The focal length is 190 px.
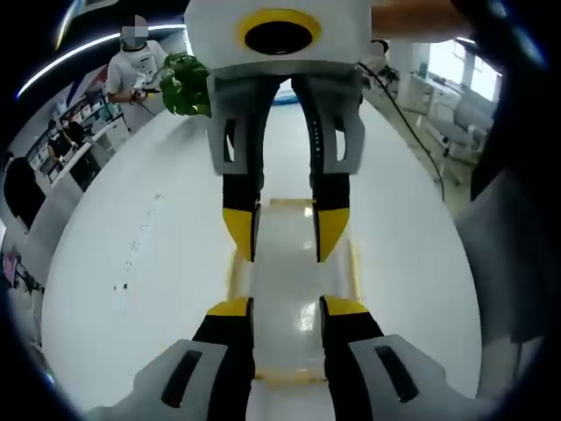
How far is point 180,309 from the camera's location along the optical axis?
0.638 feet

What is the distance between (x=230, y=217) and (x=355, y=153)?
89mm

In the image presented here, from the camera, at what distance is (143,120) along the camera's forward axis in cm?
87.1

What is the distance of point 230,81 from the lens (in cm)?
8.5

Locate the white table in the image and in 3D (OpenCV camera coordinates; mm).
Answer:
(132,219), at (-335, 21, 304)

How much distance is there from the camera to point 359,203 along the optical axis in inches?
11.37

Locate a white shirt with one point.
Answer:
[132,71]

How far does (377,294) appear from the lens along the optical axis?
0.196 m

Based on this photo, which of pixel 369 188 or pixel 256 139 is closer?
pixel 256 139

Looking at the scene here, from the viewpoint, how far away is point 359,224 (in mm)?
263

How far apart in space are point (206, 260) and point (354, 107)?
25.2 cm

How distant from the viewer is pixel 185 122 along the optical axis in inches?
24.54

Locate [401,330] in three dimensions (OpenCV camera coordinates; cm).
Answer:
(14.2, 14.7, 15.9)

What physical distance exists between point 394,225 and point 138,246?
44.7cm

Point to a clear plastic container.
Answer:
[285, 272]

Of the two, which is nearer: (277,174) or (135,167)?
(277,174)

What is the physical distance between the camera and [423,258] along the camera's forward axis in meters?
0.215

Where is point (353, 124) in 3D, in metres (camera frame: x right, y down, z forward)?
(0.040, -0.051, 0.098)

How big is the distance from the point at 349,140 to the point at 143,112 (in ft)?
4.542

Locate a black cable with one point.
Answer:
(413,132)

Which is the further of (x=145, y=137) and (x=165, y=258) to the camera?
(x=145, y=137)
